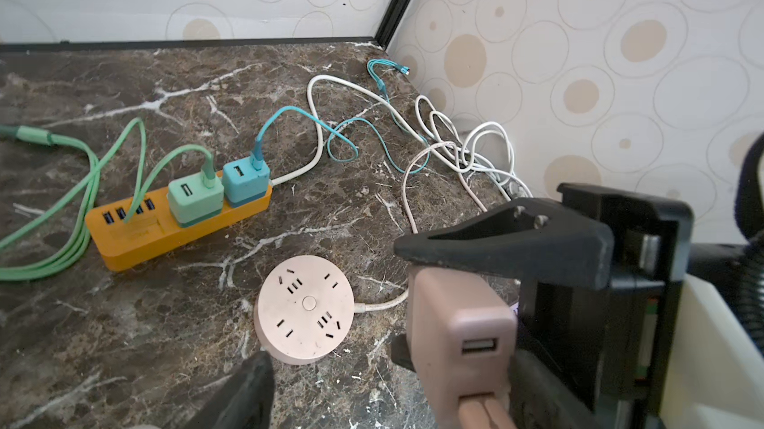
Operator: 14 cm: is the round socket wider than that?
Robot: No.
Operator: How far does the camera sit from the teal charger cube at pixel 244,179?
Robot: Roughly 30.1 cm.
